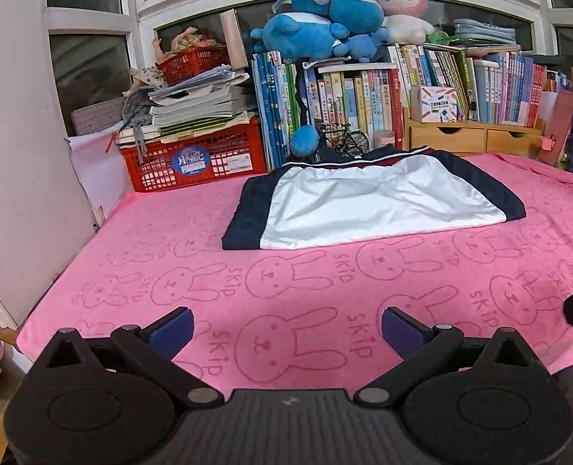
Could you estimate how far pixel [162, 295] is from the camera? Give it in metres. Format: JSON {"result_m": 0.333}
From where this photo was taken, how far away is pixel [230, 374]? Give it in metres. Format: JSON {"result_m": 0.229}
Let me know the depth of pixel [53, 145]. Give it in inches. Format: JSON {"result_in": 16.5}
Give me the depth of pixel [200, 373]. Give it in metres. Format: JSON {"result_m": 0.231}
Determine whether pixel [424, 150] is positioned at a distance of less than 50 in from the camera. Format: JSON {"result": true}
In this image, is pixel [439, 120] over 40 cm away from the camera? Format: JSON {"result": true}
